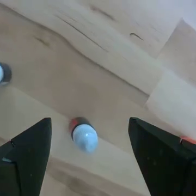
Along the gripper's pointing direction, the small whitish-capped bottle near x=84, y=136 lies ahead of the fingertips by 0.010 m.
